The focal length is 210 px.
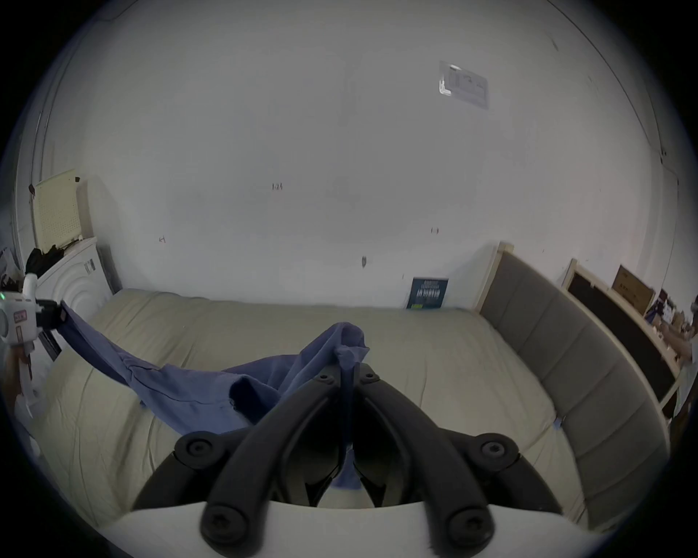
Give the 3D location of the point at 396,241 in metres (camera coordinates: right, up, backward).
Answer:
(0.190, 0.151, -0.799)

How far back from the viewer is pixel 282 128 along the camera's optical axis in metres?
0.577

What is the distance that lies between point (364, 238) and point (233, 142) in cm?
63.8

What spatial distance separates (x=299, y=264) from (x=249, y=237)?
0.235 metres

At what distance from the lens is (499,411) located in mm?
397

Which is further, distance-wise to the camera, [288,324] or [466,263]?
[466,263]

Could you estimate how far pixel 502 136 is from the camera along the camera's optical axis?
1.879 ft

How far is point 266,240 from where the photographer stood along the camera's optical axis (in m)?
0.771

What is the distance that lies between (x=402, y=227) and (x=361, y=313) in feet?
1.247

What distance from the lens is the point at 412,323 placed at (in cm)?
78.2

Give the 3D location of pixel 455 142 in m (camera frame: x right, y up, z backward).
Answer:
(0.408, 0.522, -0.610)

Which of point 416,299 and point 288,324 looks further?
point 416,299

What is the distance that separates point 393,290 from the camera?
90.0cm

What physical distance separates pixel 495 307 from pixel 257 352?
937mm

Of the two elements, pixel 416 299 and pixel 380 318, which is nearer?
pixel 380 318

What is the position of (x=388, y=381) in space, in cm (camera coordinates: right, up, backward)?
(11.2, -28.9, -53.1)

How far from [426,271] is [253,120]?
3.037 feet

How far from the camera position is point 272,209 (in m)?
0.717

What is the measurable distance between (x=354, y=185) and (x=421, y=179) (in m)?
0.254

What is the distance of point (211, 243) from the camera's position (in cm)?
75.6

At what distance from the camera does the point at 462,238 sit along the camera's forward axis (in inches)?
31.41
